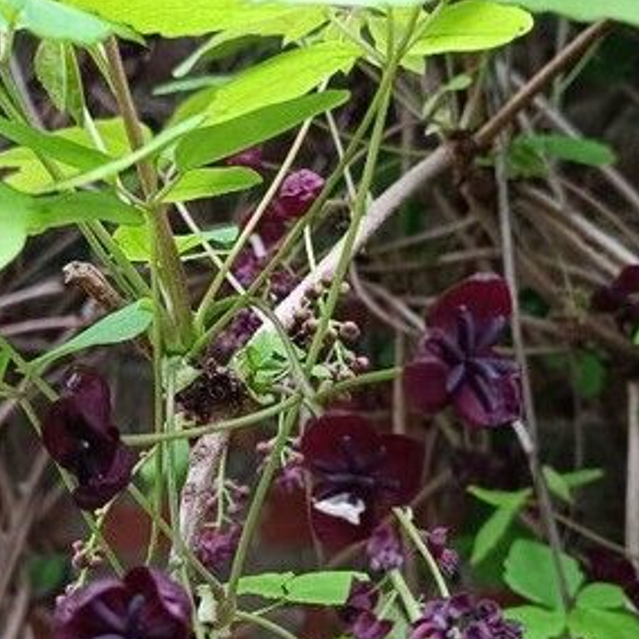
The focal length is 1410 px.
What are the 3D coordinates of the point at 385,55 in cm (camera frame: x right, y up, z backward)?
(2, 8, -43)

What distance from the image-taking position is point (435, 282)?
122cm

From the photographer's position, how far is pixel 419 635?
0.44 m

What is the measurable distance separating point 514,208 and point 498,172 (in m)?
0.13

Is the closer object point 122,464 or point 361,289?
point 122,464

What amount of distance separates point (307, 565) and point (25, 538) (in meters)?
0.28

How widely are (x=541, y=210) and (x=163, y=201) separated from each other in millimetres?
551

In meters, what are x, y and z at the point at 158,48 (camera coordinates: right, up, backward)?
(-0.16, 0.28, -1.45)

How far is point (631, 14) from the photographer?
12.6 inches

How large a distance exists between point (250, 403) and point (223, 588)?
64mm

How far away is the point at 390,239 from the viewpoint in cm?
124

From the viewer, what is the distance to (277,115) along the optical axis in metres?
0.43

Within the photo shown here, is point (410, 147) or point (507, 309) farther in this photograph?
point (410, 147)

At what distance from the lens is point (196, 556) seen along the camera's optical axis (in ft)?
1.55

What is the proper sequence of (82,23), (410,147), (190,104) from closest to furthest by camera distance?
(82,23) → (190,104) → (410,147)

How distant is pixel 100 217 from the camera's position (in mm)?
417

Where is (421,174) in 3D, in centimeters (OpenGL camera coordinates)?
(5, 8, -75)

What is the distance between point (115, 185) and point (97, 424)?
0.25 feet

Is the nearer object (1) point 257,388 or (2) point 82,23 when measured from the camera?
(2) point 82,23

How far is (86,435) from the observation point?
446mm

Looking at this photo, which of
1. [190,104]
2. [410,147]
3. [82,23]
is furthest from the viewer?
[410,147]

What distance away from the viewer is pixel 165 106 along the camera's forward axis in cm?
135

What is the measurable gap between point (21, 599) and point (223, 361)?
35.9 inches
